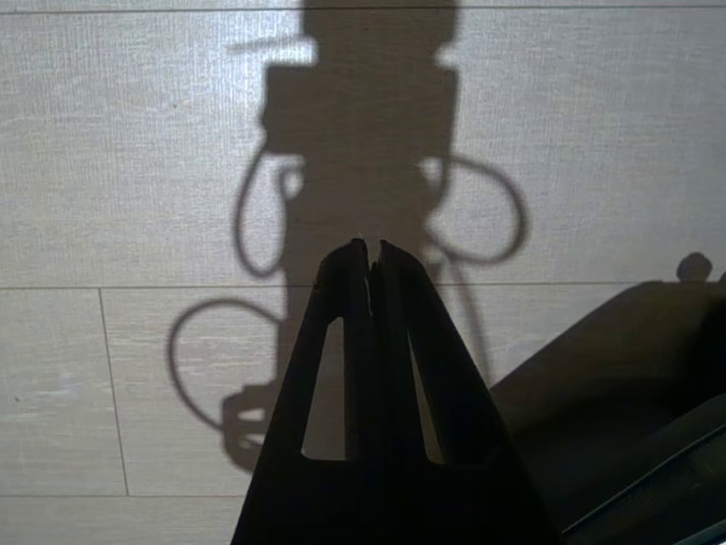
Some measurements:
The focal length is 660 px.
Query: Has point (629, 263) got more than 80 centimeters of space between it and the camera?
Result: No.
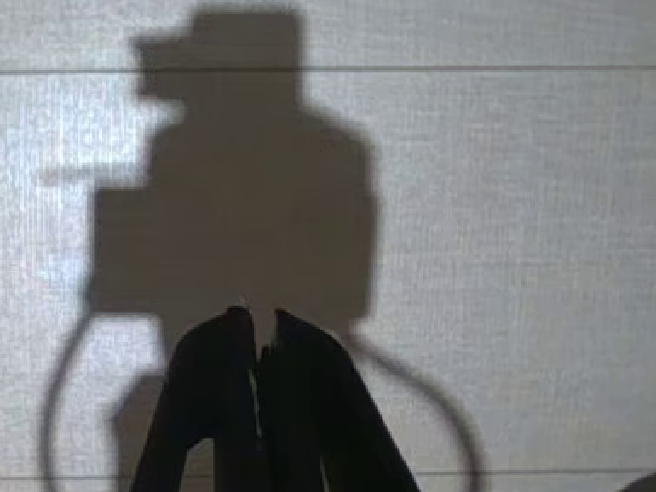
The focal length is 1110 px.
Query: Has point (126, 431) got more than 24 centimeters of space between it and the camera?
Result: Yes.
